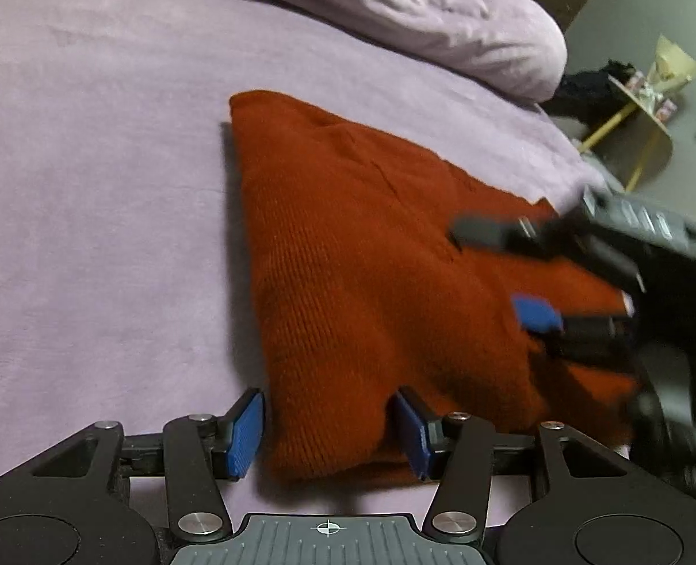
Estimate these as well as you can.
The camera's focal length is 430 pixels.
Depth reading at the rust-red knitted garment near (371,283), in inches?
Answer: 6.9
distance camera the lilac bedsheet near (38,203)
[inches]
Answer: 7.3
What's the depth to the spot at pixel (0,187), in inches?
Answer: 7.1
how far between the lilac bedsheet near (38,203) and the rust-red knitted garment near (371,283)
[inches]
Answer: 7.2
